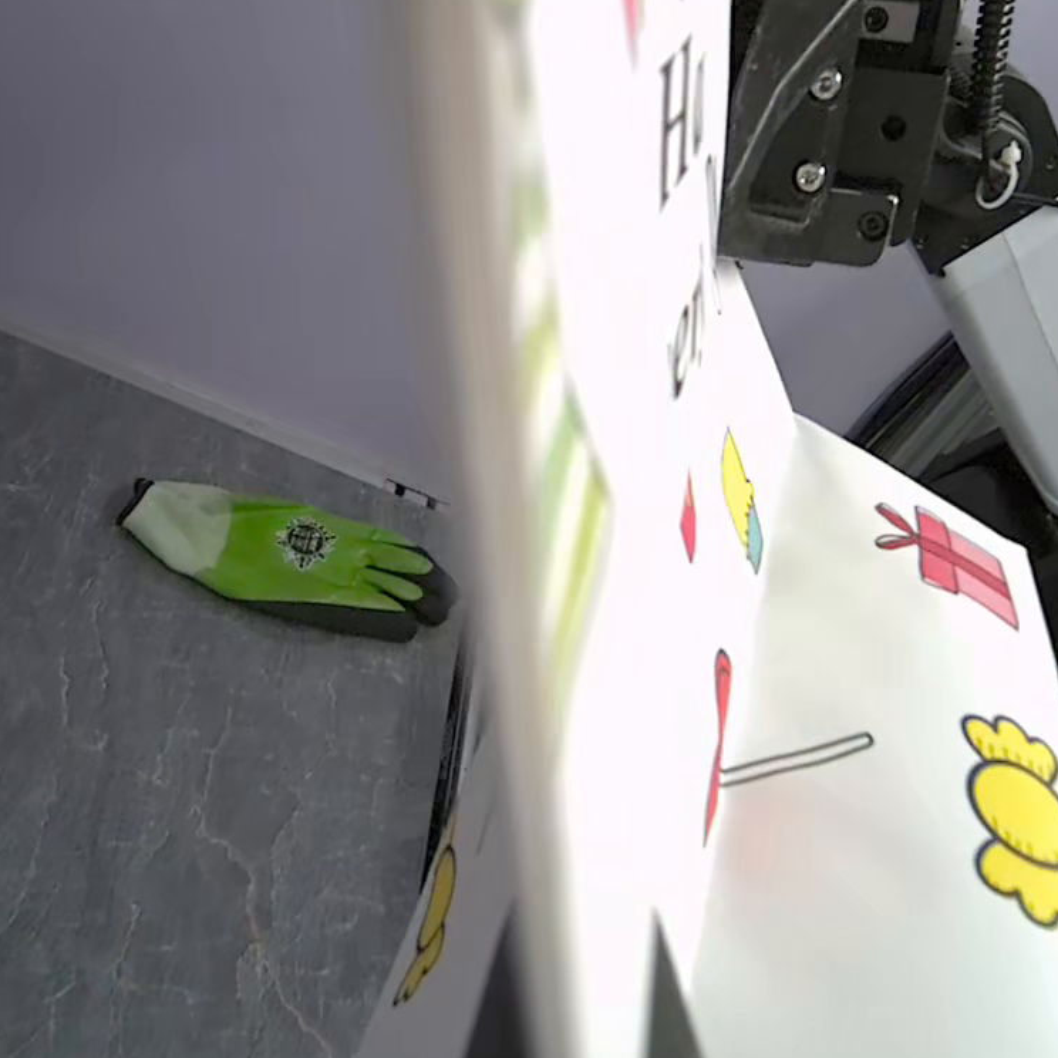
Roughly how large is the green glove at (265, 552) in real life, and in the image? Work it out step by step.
Actual span ≈ 23.8 cm
Opposite edges: (123, 512), (450, 605)
Span in pixels = √((450 − 123)² + (605 − 512)²) = 340 px
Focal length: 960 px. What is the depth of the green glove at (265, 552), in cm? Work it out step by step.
Depth = focal length × actual span / span in pixels = 960 × 23.8 / 340 = 67.2 cm
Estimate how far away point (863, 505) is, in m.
0.206
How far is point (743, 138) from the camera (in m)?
0.192
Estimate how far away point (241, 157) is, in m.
0.686
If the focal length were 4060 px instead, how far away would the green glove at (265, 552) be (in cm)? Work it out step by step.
Depth = focal length × actual span / span in pixels = 4060 × 23.8 / 340 = 284.2 cm
